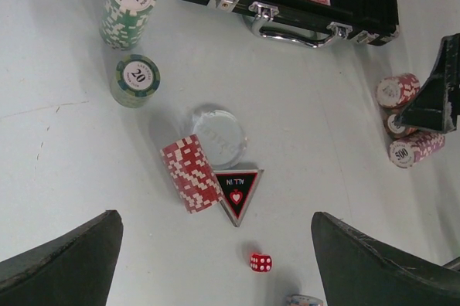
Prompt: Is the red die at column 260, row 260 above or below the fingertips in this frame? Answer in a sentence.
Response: The red die at column 260, row 260 appears below the fingertips in the frame.

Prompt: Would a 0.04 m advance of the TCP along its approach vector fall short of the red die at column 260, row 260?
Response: yes

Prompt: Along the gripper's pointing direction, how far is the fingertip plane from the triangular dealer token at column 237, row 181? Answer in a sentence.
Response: Ignoring sideways offset, the triangular dealer token at column 237, row 181 is ahead of the fingertips along the tool axis by 5.7 in.

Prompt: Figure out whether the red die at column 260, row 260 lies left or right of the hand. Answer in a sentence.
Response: Relative to the end effector, the red die at column 260, row 260 falls on the right.

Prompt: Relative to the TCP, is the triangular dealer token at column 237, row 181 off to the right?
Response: yes

